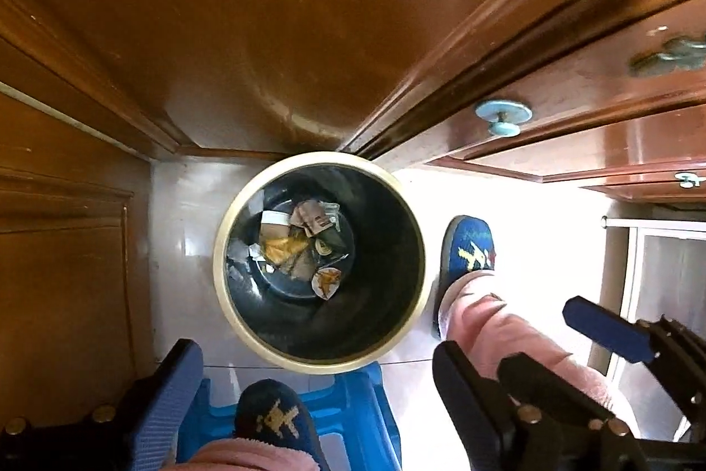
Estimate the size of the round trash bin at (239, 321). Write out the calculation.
Actual size ~ 24.0 cm
Edge pixels: (313, 152), (324, 374)
Apparent size = sqrt((324 - 313)**2 + (374 - 152)**2) = 222 px
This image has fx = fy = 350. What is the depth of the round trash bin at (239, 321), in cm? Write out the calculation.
Distance = focal length * actual size / apparent size = 350 * 24.0 / 222 = 37.8 cm
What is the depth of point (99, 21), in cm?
10.5
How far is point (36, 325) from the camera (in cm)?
21.5
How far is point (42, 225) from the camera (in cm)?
22.9
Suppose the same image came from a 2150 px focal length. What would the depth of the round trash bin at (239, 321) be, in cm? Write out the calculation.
Distance = focal length * actual size / apparent size = 2150 * 24.0 / 222 = 232.4 cm
